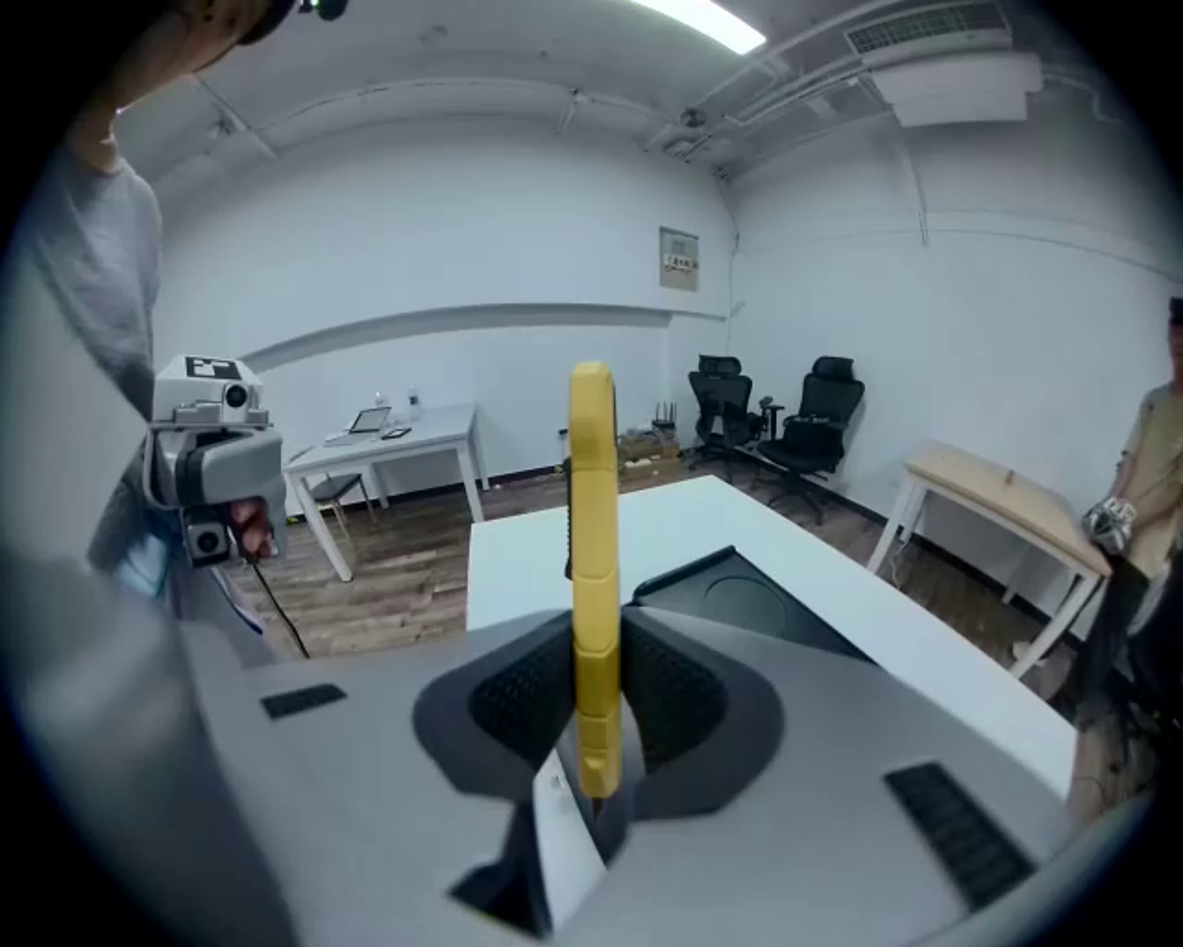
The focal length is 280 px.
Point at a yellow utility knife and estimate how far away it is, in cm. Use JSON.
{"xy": [594, 396], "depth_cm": 8.2}
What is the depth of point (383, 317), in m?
1.472
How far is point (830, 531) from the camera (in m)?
1.534
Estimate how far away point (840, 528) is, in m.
1.555
